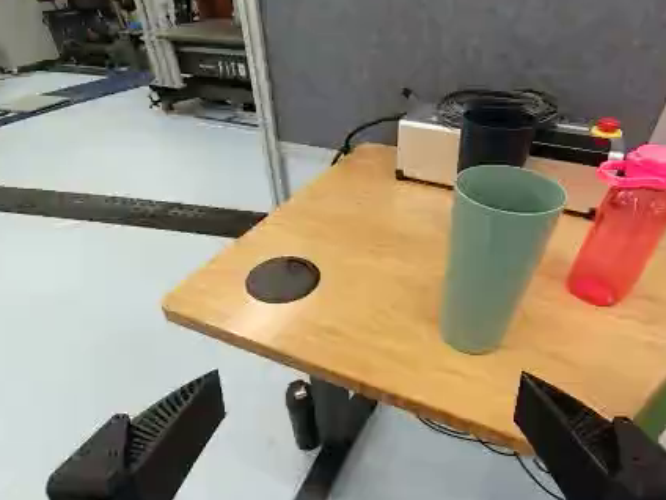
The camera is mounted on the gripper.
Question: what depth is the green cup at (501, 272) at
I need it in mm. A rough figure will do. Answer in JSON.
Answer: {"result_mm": 295}

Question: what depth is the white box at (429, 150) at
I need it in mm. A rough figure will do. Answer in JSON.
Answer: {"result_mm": 658}

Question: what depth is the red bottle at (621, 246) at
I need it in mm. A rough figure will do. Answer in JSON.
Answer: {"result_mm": 367}

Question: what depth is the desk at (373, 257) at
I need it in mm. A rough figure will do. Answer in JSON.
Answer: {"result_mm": 515}

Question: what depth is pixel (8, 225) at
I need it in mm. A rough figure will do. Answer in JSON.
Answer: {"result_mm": 2103}

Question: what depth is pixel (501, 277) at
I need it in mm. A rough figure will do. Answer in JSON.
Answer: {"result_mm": 298}

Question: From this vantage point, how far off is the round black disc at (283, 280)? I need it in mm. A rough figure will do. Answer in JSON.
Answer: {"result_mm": 481}

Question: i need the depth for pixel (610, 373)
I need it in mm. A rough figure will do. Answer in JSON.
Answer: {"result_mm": 328}

